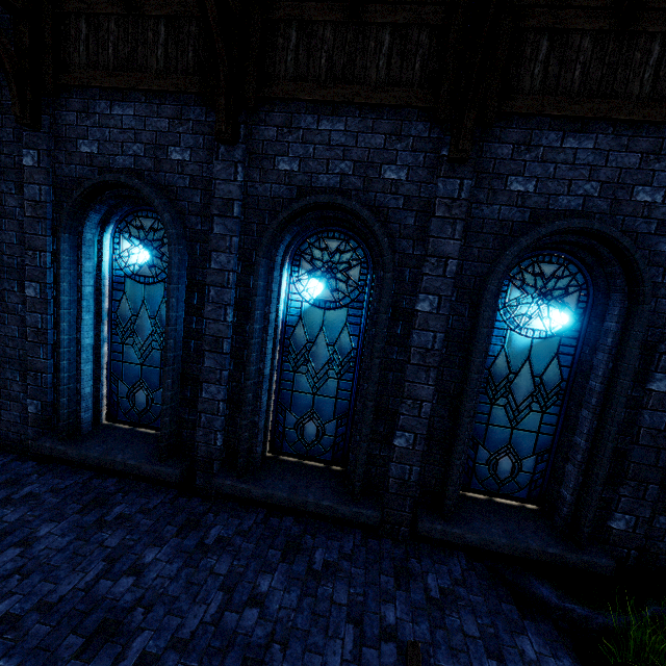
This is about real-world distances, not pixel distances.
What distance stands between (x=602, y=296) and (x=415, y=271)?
2.50 m

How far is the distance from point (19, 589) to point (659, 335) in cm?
793

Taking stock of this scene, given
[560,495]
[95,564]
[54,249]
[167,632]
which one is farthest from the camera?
[54,249]

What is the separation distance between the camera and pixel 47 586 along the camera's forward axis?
3.65 metres

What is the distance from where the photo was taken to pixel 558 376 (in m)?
4.74

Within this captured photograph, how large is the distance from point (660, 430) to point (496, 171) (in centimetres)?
388

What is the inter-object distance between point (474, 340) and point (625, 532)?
3328mm

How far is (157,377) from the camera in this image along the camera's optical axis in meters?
5.64

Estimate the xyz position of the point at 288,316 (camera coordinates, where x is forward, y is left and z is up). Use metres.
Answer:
(5.18, 0.69, 0.25)

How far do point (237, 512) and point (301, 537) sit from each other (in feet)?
3.52

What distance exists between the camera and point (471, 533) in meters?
4.45

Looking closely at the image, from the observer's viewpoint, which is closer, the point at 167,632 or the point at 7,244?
the point at 167,632

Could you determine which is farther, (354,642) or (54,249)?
(54,249)

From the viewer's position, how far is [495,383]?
16.0 ft

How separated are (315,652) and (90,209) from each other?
6.27 m

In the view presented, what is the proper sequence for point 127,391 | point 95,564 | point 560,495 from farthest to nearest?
1. point 127,391
2. point 560,495
3. point 95,564

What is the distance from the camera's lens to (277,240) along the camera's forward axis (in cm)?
458

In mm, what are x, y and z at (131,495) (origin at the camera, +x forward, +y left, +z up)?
(5176, 3130, -2531)

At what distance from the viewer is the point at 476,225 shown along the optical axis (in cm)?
426

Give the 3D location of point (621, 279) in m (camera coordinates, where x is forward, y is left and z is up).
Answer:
(4.06, -3.52, 0.65)

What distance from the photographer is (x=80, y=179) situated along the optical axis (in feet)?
16.2

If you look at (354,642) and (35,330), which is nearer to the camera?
(354,642)

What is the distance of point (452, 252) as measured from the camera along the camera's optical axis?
428cm
